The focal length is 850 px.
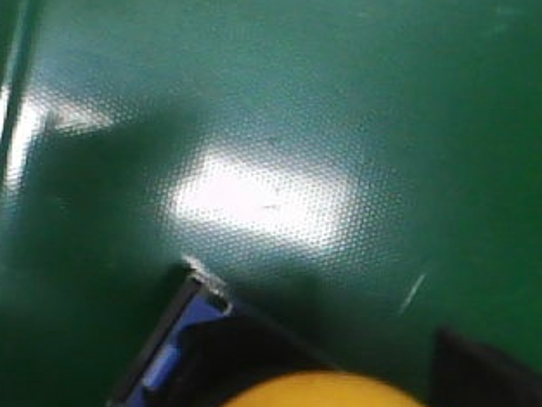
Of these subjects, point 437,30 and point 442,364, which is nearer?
point 442,364

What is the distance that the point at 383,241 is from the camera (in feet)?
0.573

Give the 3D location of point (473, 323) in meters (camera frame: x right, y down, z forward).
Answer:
(0.041, 0.024, 0.178)

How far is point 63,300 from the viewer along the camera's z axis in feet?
0.539

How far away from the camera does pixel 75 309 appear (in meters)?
0.165

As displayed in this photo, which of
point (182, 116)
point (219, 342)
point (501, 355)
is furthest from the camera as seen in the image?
point (182, 116)

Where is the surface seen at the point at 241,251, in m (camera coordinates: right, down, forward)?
(-0.006, 0.010, 0.170)

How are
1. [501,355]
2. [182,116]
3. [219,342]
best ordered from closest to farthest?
[501,355], [219,342], [182,116]

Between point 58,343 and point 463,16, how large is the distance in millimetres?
103

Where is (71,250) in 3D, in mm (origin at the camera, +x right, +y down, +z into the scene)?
(-39, 9, 164)

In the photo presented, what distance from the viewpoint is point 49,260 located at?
0.537 ft

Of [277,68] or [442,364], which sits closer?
[442,364]

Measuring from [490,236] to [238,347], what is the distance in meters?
0.066

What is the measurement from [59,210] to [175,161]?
25 mm

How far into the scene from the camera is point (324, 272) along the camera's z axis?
0.567ft

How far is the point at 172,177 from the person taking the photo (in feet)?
0.548

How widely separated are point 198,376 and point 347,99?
65 mm

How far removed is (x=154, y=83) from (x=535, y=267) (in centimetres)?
8.6

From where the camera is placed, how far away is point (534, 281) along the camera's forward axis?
18.0 centimetres

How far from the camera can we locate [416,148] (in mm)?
175

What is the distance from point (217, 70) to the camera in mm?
168

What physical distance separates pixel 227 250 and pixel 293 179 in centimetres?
1.9

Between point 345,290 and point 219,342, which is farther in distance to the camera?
point 345,290
